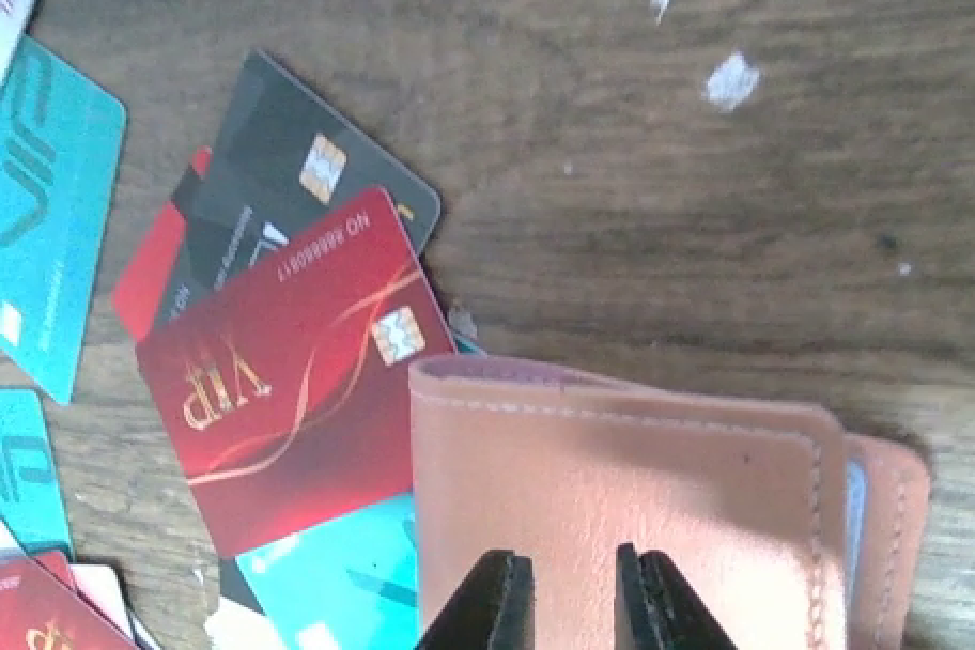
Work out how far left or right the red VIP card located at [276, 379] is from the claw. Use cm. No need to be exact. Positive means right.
-6
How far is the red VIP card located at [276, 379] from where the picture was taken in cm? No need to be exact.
17
